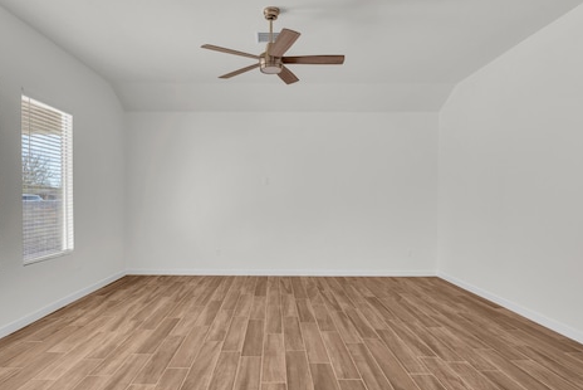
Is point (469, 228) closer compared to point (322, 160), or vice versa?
point (469, 228)

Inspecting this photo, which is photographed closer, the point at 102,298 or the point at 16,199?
the point at 16,199

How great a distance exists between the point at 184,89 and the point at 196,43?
4.72 feet

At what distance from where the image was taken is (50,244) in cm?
337

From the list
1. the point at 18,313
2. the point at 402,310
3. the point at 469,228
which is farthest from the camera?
the point at 469,228

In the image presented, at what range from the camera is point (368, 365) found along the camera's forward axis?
2.34 meters

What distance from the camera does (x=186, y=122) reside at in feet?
17.1

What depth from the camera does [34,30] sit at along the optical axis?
122 inches

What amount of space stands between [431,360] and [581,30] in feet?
10.2

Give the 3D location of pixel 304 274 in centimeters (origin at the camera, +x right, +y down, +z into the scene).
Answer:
(21, 134, 523)

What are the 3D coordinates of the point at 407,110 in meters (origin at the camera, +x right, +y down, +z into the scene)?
(1.90, -1.39, 5.35)

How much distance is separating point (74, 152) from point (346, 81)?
375 centimetres

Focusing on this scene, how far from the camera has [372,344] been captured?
271cm

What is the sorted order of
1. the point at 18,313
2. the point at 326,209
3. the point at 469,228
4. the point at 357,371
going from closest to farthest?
the point at 357,371
the point at 18,313
the point at 469,228
the point at 326,209

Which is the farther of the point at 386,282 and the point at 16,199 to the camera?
the point at 386,282

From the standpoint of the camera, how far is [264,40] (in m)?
3.34

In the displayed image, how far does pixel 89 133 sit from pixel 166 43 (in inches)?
67.5

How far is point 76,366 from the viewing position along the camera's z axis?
7.21 feet

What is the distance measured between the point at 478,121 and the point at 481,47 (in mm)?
1006

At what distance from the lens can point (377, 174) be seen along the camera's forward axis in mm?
5368

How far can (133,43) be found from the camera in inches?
135

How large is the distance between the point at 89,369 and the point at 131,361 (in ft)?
0.89

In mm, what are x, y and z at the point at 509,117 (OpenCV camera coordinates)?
(2496, -883, 3781)
